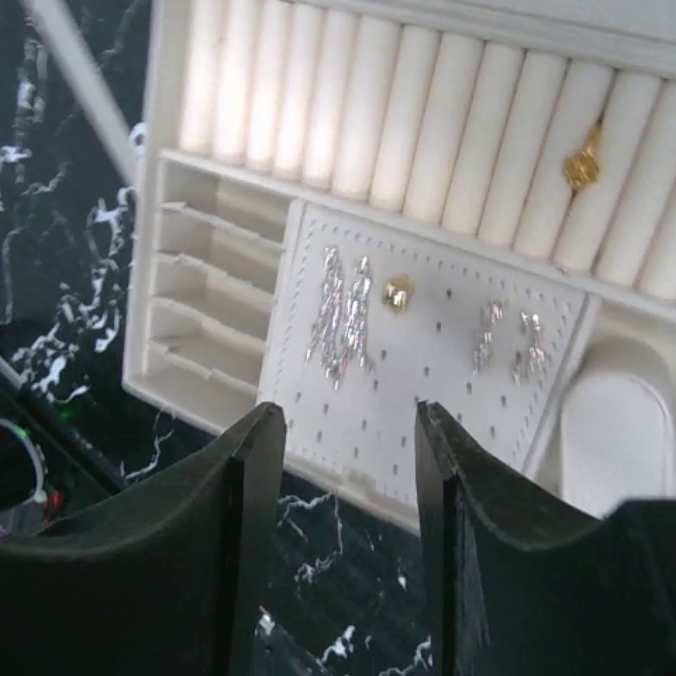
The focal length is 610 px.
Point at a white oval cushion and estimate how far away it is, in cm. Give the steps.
Location: (618, 440)
Edge pixels: (560, 429), (674, 426)
Size in pixels = sqrt((674 - 560)^2 + (429 - 426)^2) = 114 px
Physical size ≈ 3.2 cm
Depth = focal length * physical size / size in pixels = 610 * 3.2 / 114 = 17.1 cm
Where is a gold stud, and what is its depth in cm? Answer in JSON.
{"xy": [580, 169], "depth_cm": 18.0}
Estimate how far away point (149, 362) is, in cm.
26.5
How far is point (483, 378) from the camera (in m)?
0.205
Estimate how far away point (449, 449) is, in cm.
10.7
